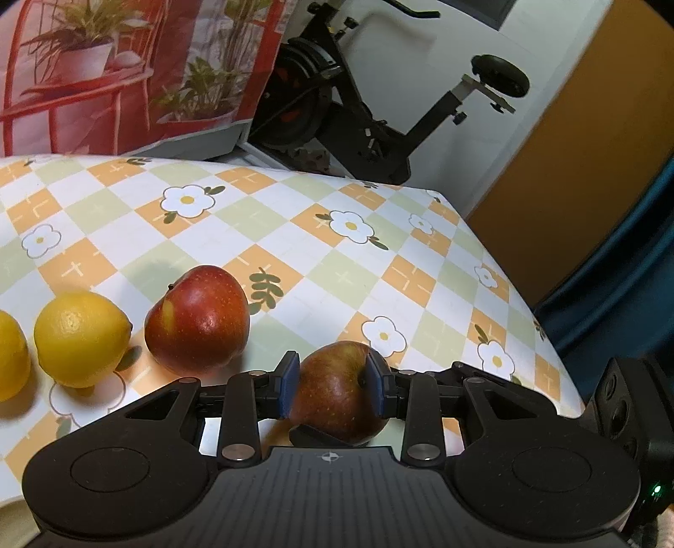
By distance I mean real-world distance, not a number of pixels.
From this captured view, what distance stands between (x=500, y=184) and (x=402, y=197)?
0.380 meters

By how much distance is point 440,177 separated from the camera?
1.248 m

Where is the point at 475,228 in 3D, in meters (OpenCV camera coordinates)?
(0.376, -0.146, 0.748)

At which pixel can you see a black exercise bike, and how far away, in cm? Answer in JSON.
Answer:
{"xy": [358, 106], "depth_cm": 92.9}

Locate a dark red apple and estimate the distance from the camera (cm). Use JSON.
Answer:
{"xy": [337, 401], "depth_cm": 14.8}

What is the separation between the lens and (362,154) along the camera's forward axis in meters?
1.103

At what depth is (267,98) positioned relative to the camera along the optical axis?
3.661 feet

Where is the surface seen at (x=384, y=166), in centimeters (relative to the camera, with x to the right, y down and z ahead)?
(19.5, -42.7, 106.8)

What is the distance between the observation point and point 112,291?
19.4 centimetres

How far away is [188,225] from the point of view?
26.5cm

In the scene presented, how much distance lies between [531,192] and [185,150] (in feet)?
3.444

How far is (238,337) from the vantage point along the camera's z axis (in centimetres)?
17.5

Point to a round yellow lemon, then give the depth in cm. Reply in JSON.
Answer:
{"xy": [82, 337], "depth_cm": 12.6}

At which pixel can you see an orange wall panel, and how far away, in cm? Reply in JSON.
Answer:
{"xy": [590, 169], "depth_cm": 50.0}

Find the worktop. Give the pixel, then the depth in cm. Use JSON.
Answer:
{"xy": [337, 261], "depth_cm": 30.4}

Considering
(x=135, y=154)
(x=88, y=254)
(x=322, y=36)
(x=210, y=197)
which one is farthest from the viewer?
(x=322, y=36)

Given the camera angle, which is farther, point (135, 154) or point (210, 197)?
point (135, 154)

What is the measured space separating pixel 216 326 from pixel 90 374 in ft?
0.268

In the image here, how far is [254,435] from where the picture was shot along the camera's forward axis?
0.225 feet

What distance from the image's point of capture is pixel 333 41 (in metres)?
0.890

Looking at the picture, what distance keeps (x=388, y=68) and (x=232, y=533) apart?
144.1 cm

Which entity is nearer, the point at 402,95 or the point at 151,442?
the point at 151,442
